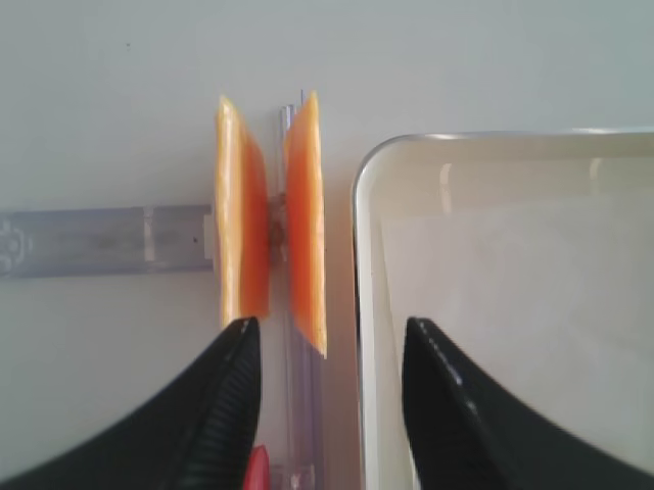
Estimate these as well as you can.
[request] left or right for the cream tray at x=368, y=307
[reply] Right
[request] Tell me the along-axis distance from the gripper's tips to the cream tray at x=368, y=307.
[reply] 0.123 m
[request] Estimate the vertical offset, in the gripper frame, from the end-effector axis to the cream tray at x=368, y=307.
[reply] 0.066 m down
